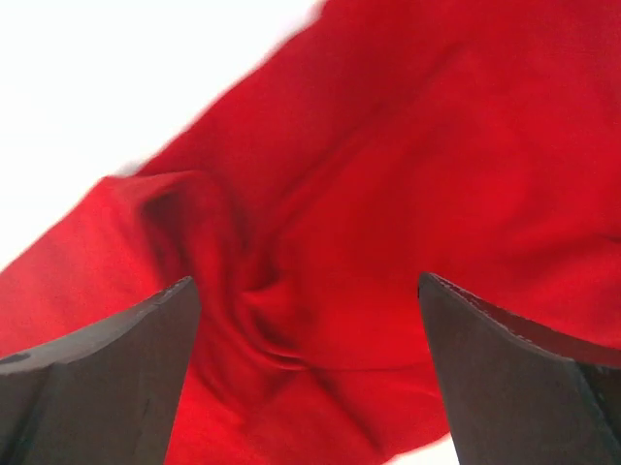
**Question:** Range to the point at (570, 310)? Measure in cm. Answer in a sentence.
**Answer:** The picture puts the point at (570, 310) at a depth of 20.2 cm.

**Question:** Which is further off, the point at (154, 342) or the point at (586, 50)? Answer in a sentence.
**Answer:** Given the point at (154, 342) and the point at (586, 50), the farther one from the lens is the point at (586, 50).

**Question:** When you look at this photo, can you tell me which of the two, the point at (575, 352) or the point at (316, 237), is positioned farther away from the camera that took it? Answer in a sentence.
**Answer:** Of the point at (575, 352) and the point at (316, 237), the one farther from the camera is the point at (316, 237).

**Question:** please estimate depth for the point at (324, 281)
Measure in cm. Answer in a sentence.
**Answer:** The depth of the point at (324, 281) is 20.5 cm.

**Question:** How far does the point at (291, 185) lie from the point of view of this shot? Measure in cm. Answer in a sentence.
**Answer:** The distance from the camera to the point at (291, 185) comes out to 19.7 cm.

